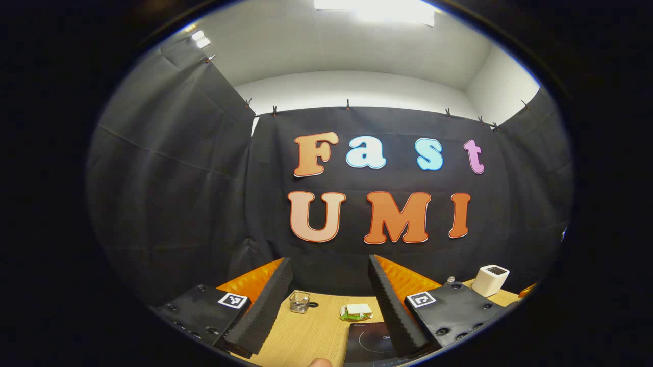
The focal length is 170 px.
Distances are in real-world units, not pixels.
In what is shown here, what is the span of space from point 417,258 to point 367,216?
1.337ft

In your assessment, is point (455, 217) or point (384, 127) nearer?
point (455, 217)

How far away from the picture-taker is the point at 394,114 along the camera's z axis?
0.96 meters

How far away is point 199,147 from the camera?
54.5 centimetres

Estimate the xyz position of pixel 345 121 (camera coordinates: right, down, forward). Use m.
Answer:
(0.126, -0.502, 1.025)

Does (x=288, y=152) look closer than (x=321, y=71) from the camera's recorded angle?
Yes

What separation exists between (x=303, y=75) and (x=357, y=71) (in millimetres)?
908

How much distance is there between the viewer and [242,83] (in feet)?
7.61

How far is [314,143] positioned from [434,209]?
859 millimetres

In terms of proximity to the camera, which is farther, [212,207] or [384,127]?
[384,127]

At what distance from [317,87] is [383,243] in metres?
2.43

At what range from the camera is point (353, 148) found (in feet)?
3.11

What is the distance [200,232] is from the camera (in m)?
0.52

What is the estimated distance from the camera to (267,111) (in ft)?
4.00

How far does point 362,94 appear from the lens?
1.88 metres

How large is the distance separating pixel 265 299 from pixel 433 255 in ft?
3.18

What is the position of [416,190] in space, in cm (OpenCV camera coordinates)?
(49.1, 2.7, 79.5)

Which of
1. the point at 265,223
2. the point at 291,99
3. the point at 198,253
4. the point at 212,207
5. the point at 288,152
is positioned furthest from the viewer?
the point at 291,99

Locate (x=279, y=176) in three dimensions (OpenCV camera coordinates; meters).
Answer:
(-0.299, -0.067, 0.999)

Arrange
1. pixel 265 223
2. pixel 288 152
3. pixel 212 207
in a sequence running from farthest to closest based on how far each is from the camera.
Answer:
pixel 288 152
pixel 265 223
pixel 212 207

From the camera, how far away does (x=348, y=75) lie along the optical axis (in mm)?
2023

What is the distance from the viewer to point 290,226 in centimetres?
89.7

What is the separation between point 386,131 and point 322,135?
422 mm
